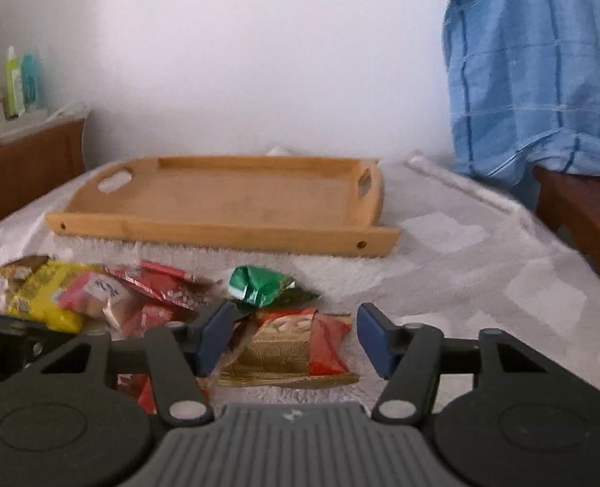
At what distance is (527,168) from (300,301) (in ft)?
1.706

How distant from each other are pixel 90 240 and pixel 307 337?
28.7 centimetres

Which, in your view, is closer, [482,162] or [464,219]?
[464,219]

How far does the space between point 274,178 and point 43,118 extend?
555 millimetres

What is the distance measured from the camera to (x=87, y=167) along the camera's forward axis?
2.649 feet

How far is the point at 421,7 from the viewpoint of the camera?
1.811ft

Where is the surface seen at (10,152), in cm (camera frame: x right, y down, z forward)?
(-53.6, -15.9, 48.8)

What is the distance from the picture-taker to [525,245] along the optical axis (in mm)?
324

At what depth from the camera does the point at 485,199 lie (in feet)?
1.486

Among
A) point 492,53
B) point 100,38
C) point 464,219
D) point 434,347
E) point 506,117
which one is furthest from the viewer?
point 100,38

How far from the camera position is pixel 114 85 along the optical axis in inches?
27.65

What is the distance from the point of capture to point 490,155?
567 mm

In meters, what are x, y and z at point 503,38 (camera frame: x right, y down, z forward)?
(0.346, -0.338, 0.461)

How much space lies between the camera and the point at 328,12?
58.9 cm

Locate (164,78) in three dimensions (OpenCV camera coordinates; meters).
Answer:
(-0.298, -0.358, 0.688)

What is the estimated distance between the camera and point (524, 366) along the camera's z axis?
7.1cm

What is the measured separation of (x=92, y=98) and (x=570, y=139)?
3.299ft

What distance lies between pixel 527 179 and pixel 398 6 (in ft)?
1.325

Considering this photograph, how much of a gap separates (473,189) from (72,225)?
52.5cm

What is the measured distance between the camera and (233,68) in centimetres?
66.6

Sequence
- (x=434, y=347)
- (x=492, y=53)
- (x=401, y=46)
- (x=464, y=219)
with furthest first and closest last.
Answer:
(x=401, y=46) > (x=492, y=53) > (x=464, y=219) > (x=434, y=347)

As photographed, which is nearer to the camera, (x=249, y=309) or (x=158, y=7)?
(x=249, y=309)
